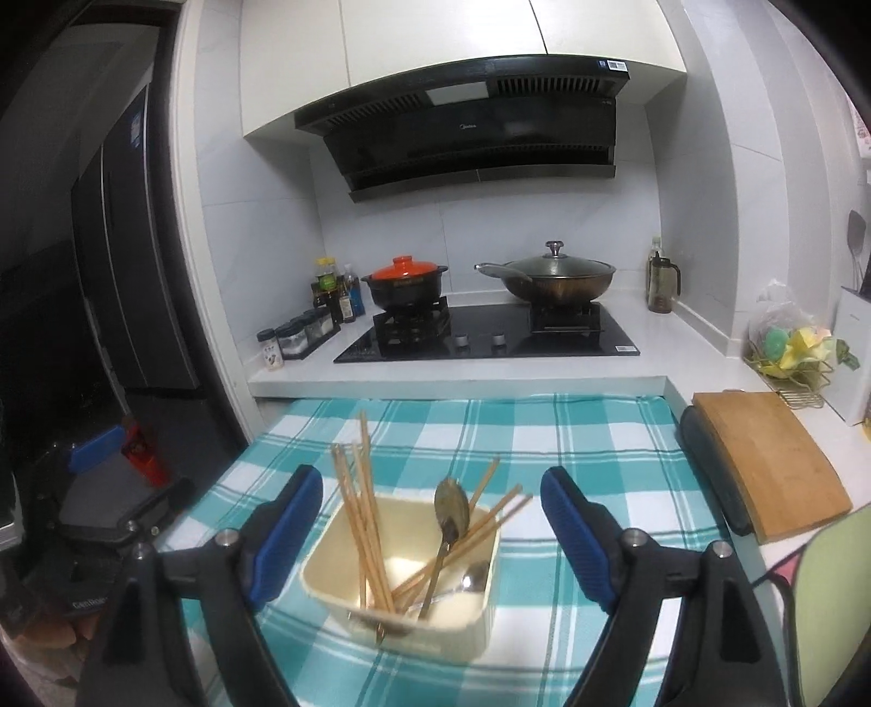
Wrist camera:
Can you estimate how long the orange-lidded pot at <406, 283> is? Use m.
0.210 m.
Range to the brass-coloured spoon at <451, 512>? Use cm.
25.7 cm.
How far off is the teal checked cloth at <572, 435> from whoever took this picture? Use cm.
53.7 cm.
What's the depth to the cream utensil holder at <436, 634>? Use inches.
7.8 in.
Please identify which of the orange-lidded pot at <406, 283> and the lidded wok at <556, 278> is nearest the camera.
The lidded wok.
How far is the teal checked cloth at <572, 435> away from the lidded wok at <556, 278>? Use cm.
36.6 cm.
